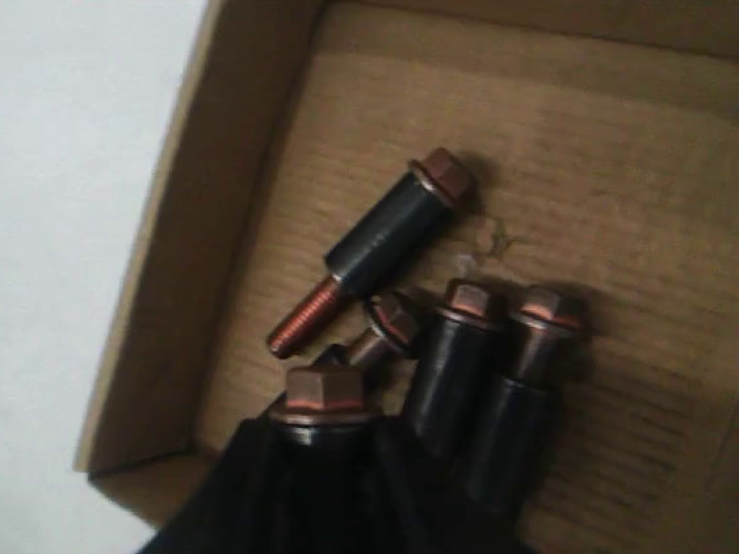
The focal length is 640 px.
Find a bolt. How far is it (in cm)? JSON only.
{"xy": [419, 202], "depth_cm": 16.2}
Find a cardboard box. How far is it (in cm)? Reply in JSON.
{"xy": [591, 110], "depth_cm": 16.2}
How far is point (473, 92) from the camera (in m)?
0.17
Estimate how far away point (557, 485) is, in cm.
16.2
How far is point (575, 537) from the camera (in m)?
0.16
